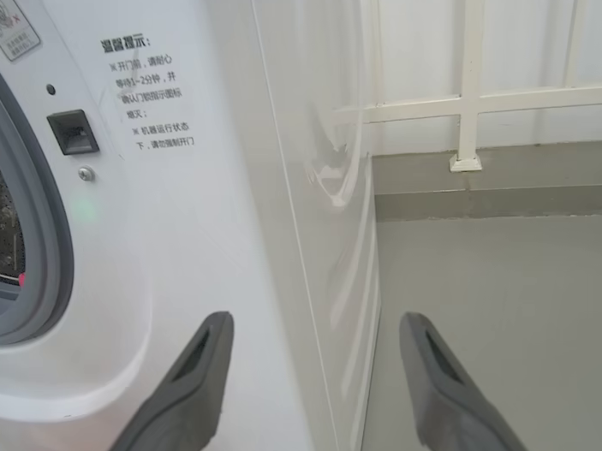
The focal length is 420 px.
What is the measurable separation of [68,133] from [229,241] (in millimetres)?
106

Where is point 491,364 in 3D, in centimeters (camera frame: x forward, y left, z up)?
(63.2, -30.0, -21.7)

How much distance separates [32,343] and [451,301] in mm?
672

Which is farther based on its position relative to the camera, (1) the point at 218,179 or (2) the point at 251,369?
(2) the point at 251,369

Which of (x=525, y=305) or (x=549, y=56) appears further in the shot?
(x=549, y=56)

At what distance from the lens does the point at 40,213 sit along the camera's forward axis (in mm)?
263

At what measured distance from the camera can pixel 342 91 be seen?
44.3 cm

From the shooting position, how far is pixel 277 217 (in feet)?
0.775

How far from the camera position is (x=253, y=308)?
0.238 m

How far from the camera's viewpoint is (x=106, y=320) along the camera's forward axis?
0.305m

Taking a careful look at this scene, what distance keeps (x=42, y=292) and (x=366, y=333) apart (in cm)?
41.1

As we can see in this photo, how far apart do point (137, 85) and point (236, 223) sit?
74 mm

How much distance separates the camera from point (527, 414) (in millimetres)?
541

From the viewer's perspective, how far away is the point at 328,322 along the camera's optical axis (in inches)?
13.49

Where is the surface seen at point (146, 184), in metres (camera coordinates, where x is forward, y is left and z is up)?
(0.214, 0.077, 0.020)

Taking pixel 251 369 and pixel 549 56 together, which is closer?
pixel 251 369

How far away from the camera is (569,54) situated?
990 millimetres

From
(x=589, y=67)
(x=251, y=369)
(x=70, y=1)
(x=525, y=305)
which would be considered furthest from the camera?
(x=589, y=67)

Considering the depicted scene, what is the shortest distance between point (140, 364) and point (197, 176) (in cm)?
16.4

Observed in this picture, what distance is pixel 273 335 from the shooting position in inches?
9.67

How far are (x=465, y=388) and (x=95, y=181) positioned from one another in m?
0.231

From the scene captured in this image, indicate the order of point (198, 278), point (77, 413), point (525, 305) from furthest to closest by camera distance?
1. point (525, 305)
2. point (77, 413)
3. point (198, 278)

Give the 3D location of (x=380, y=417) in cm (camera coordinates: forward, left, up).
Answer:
(57.0, -11.4, -27.5)
